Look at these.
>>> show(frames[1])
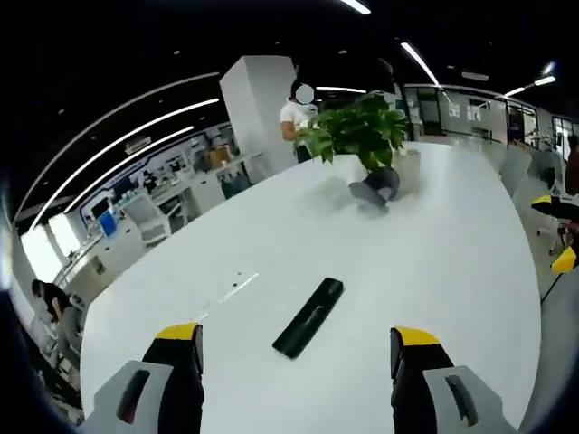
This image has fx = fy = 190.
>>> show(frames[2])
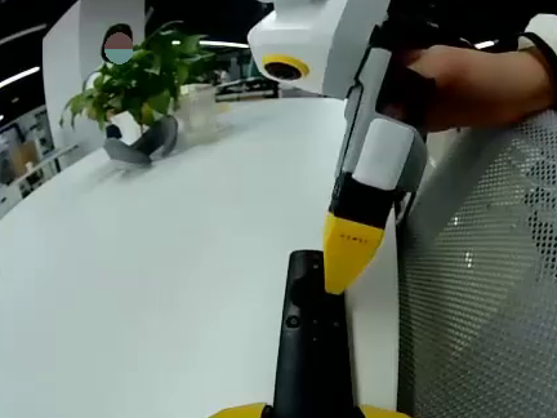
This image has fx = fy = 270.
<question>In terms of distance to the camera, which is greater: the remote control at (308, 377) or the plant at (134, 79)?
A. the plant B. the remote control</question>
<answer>A</answer>
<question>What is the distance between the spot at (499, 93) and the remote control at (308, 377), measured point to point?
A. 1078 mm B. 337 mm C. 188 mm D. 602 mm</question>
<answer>C</answer>
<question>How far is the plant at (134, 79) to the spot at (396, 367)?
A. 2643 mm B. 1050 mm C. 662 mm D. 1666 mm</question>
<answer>C</answer>
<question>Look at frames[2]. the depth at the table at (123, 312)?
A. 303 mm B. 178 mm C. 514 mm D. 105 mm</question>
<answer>B</answer>
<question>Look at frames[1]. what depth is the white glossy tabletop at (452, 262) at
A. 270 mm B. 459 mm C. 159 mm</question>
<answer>A</answer>
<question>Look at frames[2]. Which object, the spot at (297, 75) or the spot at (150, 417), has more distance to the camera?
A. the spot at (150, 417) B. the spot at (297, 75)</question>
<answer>B</answer>
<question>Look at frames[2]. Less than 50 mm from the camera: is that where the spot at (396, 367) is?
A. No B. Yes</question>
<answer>A</answer>
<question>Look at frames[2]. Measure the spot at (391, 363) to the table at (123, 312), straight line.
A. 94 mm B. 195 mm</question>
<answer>B</answer>
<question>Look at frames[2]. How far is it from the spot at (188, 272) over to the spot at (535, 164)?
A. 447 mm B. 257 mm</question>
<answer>B</answer>
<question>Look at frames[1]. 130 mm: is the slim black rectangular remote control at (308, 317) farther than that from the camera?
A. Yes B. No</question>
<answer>A</answer>
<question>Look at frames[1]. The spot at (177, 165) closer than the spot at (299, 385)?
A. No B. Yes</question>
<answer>A</answer>
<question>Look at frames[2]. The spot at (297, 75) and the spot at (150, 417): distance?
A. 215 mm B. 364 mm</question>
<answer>A</answer>
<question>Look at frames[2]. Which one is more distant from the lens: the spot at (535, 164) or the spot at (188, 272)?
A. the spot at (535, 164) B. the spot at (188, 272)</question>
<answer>B</answer>
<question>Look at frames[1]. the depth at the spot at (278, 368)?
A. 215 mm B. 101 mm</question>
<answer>A</answer>
